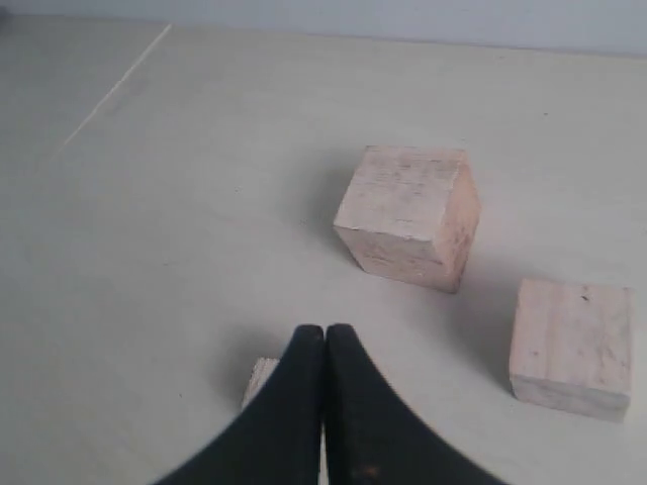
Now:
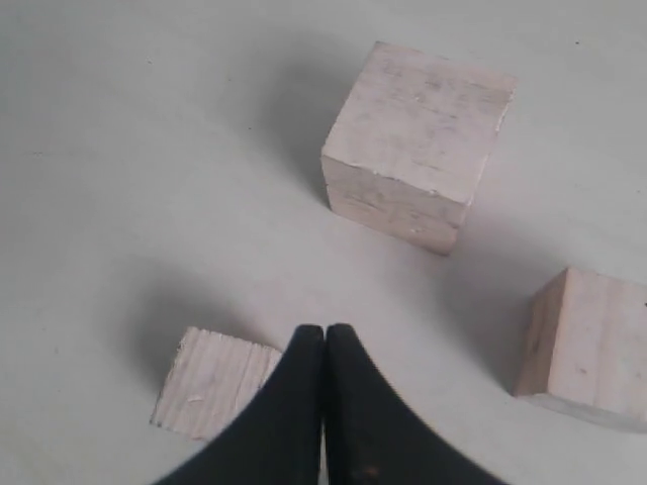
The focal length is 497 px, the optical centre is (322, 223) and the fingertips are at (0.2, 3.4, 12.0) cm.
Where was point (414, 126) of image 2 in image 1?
[393, 195]
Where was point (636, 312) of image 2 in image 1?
[576, 304]
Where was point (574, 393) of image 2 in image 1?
[529, 371]
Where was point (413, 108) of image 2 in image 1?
[393, 184]
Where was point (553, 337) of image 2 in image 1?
[515, 333]
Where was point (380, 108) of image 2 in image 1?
[370, 188]
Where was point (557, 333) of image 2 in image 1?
[514, 329]
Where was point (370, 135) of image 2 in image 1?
[364, 207]
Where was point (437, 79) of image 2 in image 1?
[407, 162]
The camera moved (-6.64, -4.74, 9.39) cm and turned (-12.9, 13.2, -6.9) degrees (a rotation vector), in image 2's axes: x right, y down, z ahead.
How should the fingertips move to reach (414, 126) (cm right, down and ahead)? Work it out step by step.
In image 1: (393, 195)
Lens distortion: small
With the camera's turn undone = (393, 195) rotated by (12.9, -13.2, 6.9) degrees = (288, 82)
Disparity in x = 288 − 414 = -126 px
Pixels from centre = 288 − 322 = -34 px
Depth = (focal length × move right − pixels from centre × move ahead) ÷ disparity = (497 × (-6.64) − (-34) × 9.39) ÷ (-126) = (-3300.08 − (-319.26)) ÷ (-126) = -2980.82 ÷ (-126) = 23.7 cm
Right of the camera = (x − centre x) × depth ÷ focal length = (414 − 322) × 23.7 ÷ 497 = 4.4 cm
Down from the camera = (y − centre y) × depth ÷ focal length = (126 − 223) × 23.7 ÷ 497 = -4.6 cm
From the fingertips = (right, down, depth) − fingertips = (4.4, -4.6, 23.7) − (0.2, 3.4, 12.0) = (4.2, -8.0, 11.7) cm
Between the fingers? no
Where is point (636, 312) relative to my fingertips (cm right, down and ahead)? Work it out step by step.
In image 1: (576, 304)
Lens distortion: small
With the camera's turn undone = (576, 304) rotated by (12.9, -13.2, 6.9) degrees = (438, 210)
Disparity in x = 438 − 636 = -198 px
Pixels from centre = 438 − 322 = 116 px
Depth = (focal length × move right − pixels from centre × move ahead) ÷ disparity = (497 × (-6.64) − 116 × 9.39) ÷ (-198) = (-3300.08 − 1089.24) ÷ (-198) = -4389.32 ÷ (-198) = 22.2 cm
Right of the camera = (x − centre x) × depth ÷ focal length = (636 − 322) × 22.2 ÷ 497 = 14.0 cm
Down from the camera = (y − centre y) × depth ÷ focal length = (312 − 223) × 22.2 ÷ 497 = 4.0 cm
From the fingertips = (right, down, depth) − fingertips = (14.0, 4.0, 22.2) − (0.2, 3.4, 12.0) = (13.8, 0.6, 10.2) cm
Between the fingers? no
